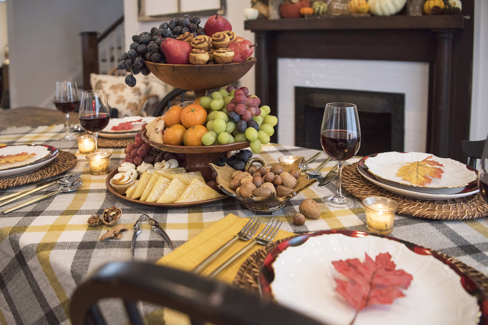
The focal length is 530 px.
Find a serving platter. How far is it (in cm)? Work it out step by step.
Location: (155, 204)
Edges: (107, 187), (226, 198)
Size in the image = √((226 - 107)² + (198 - 187)²) = 120 px
True size ≈ 24.8 cm
Depth = focal length × true size / size in the image = 530 × 24.8 / 120 = 109.5 cm
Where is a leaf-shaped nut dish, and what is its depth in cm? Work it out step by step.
Location: (266, 200)
Edges: (217, 186), (315, 182)
Size in the image = √((315 - 217)² + (186 - 182)²) = 98 px
True size ≈ 19.7 cm
Depth = focal length × true size / size in the image = 530 × 19.7 / 98 = 106.5 cm
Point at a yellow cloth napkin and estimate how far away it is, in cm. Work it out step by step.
Location: (212, 244)
Edges: (155, 263), (294, 234)
Size in the image = √((294 - 155)² + (263 - 234)²) = 142 px
True size ≈ 24.2 cm
Depth = focal length × true size / size in the image = 530 × 24.2 / 142 = 90.3 cm
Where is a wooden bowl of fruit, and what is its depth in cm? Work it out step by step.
Location: (200, 74)
Edges: (155, 75), (247, 72)
Size in the image = √((247 - 155)² + (75 - 72)²) = 92 px
True size ≈ 20.4 cm
Depth = focal length × true size / size in the image = 530 × 20.4 / 92 = 117.5 cm
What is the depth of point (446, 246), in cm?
92.7
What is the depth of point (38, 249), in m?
0.946
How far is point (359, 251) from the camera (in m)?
0.840
